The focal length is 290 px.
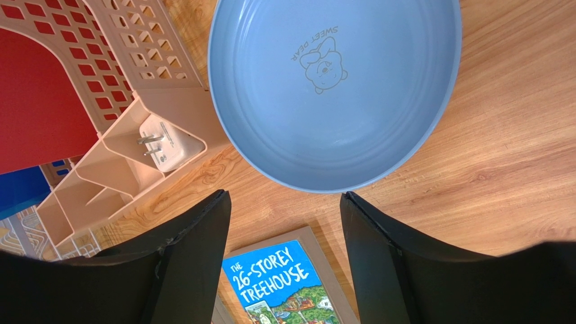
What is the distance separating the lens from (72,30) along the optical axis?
31.7 cm

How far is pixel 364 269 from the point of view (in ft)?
0.34

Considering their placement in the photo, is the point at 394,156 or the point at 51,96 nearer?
the point at 394,156

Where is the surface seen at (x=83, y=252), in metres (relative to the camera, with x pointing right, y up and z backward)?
(-0.405, -0.184, -0.580)

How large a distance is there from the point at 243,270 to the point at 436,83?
0.27 m

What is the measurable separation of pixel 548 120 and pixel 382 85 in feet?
0.36

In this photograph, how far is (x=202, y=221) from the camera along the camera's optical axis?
0.335 feet

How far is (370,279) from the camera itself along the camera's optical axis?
0.10 meters

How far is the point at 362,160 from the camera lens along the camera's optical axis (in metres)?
0.22

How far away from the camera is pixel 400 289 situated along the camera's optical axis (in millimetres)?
69

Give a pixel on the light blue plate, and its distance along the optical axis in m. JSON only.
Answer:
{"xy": [324, 114], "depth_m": 0.237}

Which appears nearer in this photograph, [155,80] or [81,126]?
[155,80]

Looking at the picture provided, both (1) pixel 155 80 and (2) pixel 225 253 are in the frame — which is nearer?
(1) pixel 155 80

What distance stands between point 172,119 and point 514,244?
29.7cm

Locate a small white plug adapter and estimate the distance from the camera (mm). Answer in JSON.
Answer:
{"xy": [165, 143], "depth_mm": 285}

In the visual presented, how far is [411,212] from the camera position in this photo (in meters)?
0.25

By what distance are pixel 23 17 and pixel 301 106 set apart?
290mm

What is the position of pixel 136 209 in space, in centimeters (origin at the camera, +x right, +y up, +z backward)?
(-23.1, -7.7, -45.2)

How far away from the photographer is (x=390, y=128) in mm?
206
